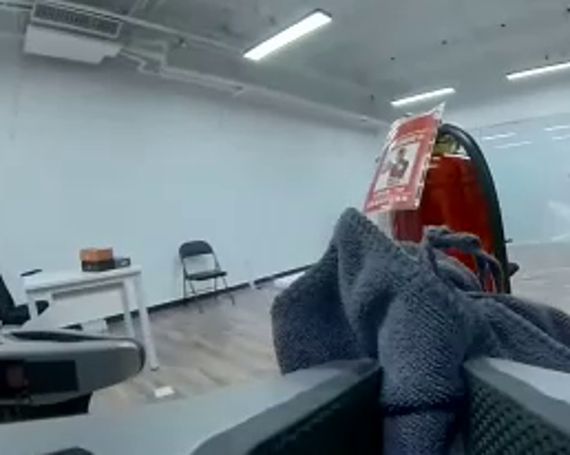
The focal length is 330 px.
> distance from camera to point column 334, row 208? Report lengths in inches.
241.8in
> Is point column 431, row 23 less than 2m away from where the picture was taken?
No
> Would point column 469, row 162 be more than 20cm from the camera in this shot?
Yes
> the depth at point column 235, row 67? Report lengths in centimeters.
454.6cm
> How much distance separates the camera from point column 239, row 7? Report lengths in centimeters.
399.0cm
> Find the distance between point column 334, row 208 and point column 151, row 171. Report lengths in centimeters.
313.7cm
